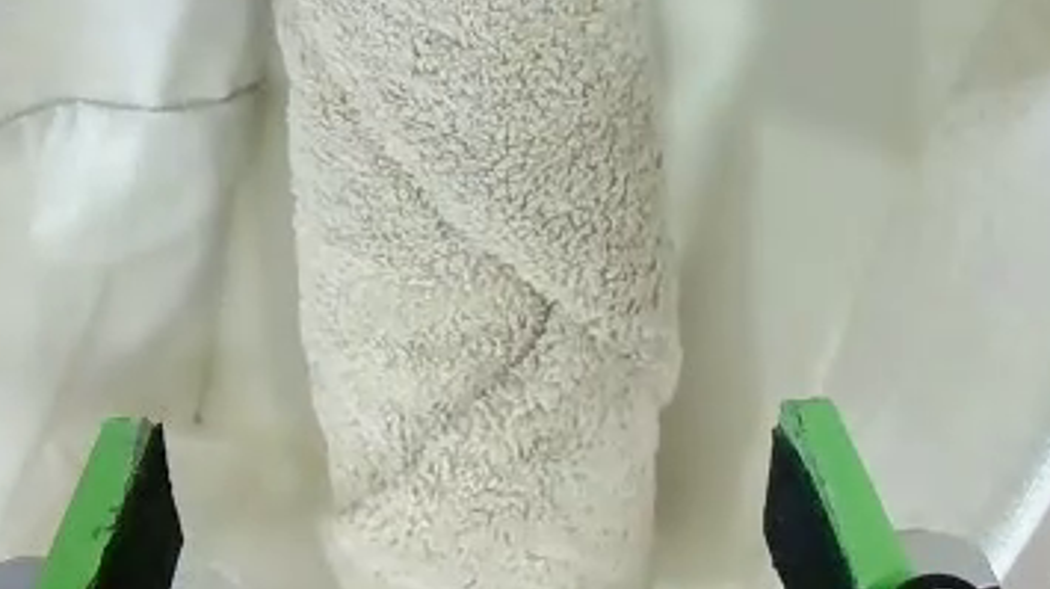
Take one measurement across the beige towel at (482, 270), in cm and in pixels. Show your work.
Actual size ≈ 8.6 cm
Edge pixels: (299, 285), (670, 255)
Apparent size = √((670 - 299)² + (285 - 255)²) = 372 px
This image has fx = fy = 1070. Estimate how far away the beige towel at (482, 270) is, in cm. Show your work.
Distance = focal length × actual size / apparent size = 1070 × 8.6 / 372 = 24.7 cm
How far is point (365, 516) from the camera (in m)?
0.26
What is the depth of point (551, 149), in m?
0.22
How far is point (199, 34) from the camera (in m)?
0.28
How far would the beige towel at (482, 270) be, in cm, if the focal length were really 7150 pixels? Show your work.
Distance = focal length × actual size / apparent size = 7150 × 8.6 / 372 = 165.3 cm
